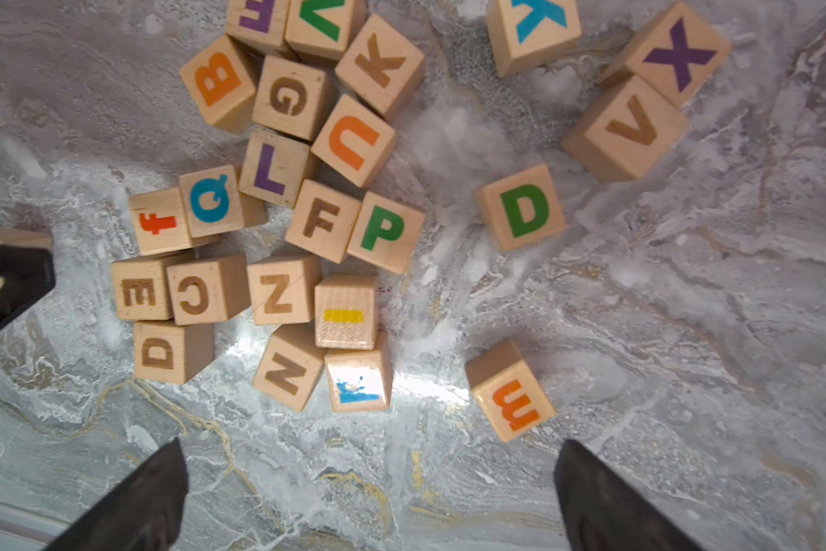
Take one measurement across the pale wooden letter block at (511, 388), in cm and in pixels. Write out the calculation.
Real span ≈ 2.8 cm
Edges: (481, 407), (533, 375)
Apparent span = √((533 - 481)² + (407 - 375)²) = 61 px
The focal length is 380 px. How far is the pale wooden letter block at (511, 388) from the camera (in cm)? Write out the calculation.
Depth = focal length × real span / apparent span = 380 × 2.8 / 61 = 17.4 cm
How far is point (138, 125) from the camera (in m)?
0.22
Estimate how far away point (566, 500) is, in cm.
9.0
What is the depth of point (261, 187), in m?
0.18
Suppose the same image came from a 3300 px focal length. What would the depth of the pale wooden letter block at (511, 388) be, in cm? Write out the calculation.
Depth = focal length × real span / apparent span = 3300 × 2.8 / 61 = 151.5 cm
